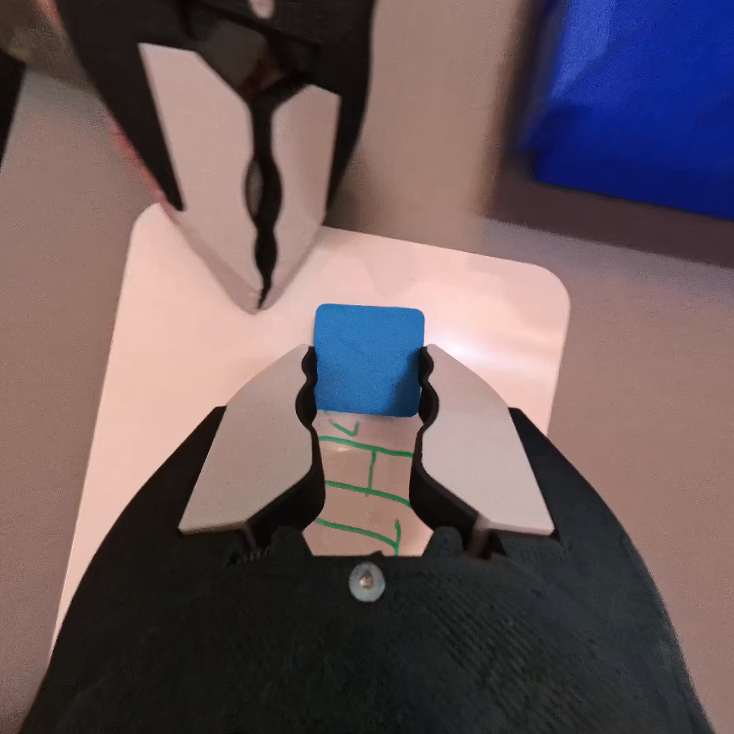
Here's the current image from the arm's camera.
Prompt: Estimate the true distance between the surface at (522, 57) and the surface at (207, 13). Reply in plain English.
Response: I get 16.2 cm.

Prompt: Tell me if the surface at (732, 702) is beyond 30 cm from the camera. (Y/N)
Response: N.

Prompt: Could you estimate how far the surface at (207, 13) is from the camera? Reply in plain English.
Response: 8.3 cm, roughly.

